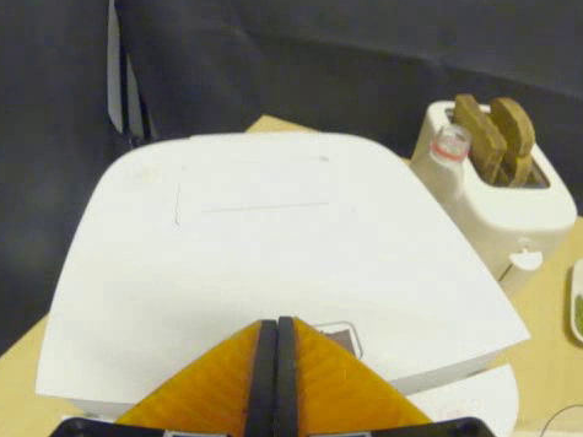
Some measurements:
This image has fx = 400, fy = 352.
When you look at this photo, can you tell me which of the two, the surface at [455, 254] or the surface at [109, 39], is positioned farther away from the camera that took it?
The surface at [109, 39]
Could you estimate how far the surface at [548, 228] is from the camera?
31.8 centimeters
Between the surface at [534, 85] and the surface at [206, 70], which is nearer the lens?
The surface at [534, 85]
